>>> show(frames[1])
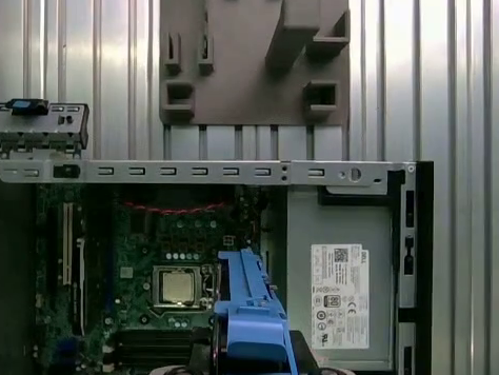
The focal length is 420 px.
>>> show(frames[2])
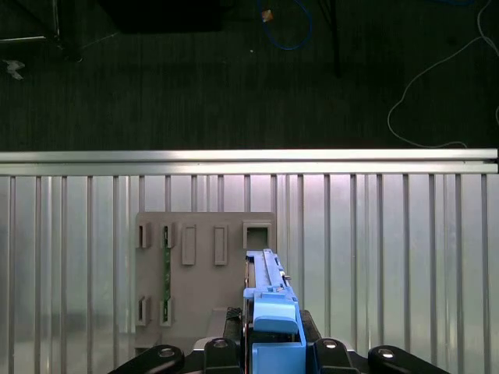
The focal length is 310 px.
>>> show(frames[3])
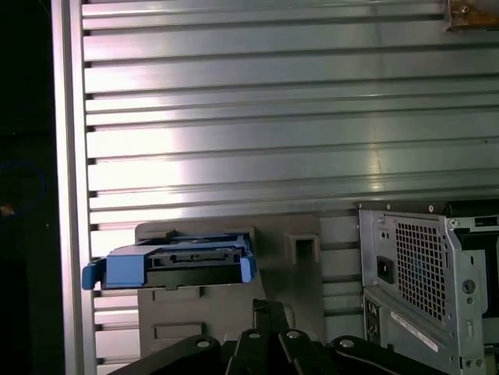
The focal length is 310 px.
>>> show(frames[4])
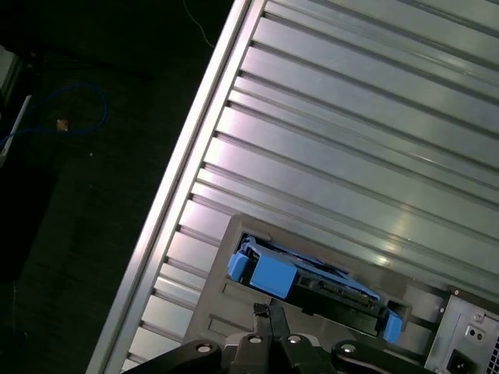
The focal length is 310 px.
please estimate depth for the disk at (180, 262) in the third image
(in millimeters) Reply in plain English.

The disk at (180, 262) in the third image sits 216mm from the camera.

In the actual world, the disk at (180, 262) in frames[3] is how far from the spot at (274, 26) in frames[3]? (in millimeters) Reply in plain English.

The estimated distance from the spot at (274, 26) in frames[3] to the disk at (180, 262) in frames[3] is 311mm.

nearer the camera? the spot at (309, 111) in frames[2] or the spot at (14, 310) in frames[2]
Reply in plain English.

Of the spot at (309, 111) in frames[2] and the spot at (14, 310) in frames[2], the shallower in depth is the spot at (14, 310) in frames[2].

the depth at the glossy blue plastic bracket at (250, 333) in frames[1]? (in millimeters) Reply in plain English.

The glossy blue plastic bracket at (250, 333) in frames[1] has a depth from the camera of 122mm.

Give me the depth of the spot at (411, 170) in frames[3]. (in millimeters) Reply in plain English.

The spot at (411, 170) in frames[3] has a depth from the camera of 378mm.

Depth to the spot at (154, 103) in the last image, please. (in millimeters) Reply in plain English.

The spot at (154, 103) in the last image lies at roughly 1166mm from the camera.

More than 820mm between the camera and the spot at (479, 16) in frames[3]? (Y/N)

N

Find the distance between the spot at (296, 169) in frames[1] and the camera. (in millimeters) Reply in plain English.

From the lens, the spot at (296, 169) in frames[1] is about 293mm away.

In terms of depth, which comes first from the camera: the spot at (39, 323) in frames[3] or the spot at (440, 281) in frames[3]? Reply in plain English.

Of the spot at (39, 323) in frames[3] and the spot at (440, 281) in frames[3], nearest the camera position is the spot at (440, 281) in frames[3].

